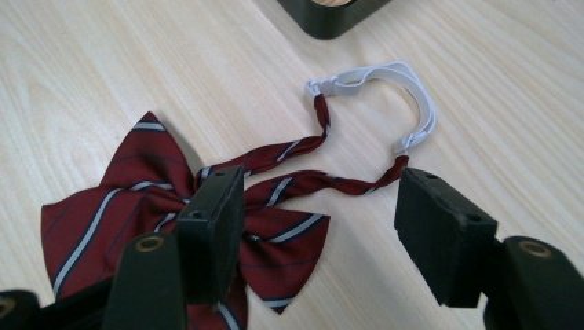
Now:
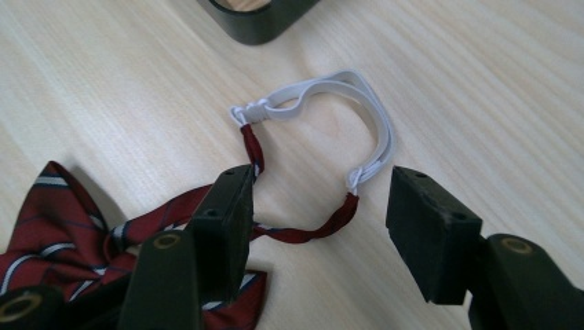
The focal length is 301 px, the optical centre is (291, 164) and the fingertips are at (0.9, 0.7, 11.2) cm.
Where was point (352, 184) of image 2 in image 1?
[404, 147]
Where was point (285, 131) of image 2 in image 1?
[345, 106]
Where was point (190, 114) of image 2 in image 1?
[267, 87]
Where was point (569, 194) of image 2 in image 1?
[569, 173]
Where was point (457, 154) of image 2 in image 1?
[482, 135]
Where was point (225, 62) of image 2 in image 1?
[298, 50]
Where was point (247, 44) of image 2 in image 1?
[317, 38]
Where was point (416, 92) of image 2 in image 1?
[450, 85]
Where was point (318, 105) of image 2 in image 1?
[373, 88]
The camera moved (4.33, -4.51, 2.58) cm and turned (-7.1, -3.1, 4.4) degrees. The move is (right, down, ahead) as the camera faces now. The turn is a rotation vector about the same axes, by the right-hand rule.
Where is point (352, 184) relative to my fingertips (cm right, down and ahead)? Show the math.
In image 1: (404, 147)
Lens distortion: small
With the camera's turn undone = (404, 147) rotated by (7.1, 3.1, -4.4) degrees = (422, 99)
Shift in y = 99 − 184 = -85 px
Pixels from centre = 99 − 164 = -65 px
Depth = (focal length × move down − pixels from centre × move ahead) ÷ shift = (301 × (-4.51) − (-65) × 2.58) ÷ (-85) = (-1357.51 − (-167.7)) ÷ (-85) = -1189.81 ÷ (-85) = 14.0 cm
Right of the camera = (x − centre x) × depth ÷ focal length = (352 − 291) × 14.0 ÷ 301 = 2.8 cm
Down from the camera = (y − centre y) × depth ÷ focal length = (184 − 164) × 14.0 ÷ 301 = 0.9 cm
Offset = (right, down, depth) − fingertips = (2.8, 0.9, 14.0) − (0.9, 0.7, 11.2) = (1.9, 0.2, 2.8) cm
Would the fingertips close on that exact spot? no
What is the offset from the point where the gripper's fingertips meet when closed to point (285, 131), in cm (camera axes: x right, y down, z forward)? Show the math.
In image 1: (345, 106)
Lens distortion: small
With the camera's turn undone = (345, 106) rotated by (7.1, 3.1, -4.4) degrees = (358, 60)
Shift in x = 358 − 285 = 73 px
Pixels from centre = 358 − 291 = 67 px
Depth = (focal length × move right − pixels from centre × move ahead) ÷ shift = (301 × 4.33 − 67 × 2.58) ÷ 73 = (1303.33 − 172.86) ÷ 73 = 1130.47 ÷ 73 = 15.5 cm
Right of the camera = (x − centre x) × depth ÷ focal length = (285 − 291) × 15.5 ÷ 301 = -0.3 cm
Down from the camera = (y − centre y) × depth ÷ focal length = (131 − 164) × 15.5 ÷ 301 = -1.7 cm
Offset = (right, down, depth) − fingertips = (-0.3, -1.7, 15.5) − (0.9, 0.7, 11.2) = (-1.2, -2.4, 4.3) cm
Would the fingertips close on that exact spot? no
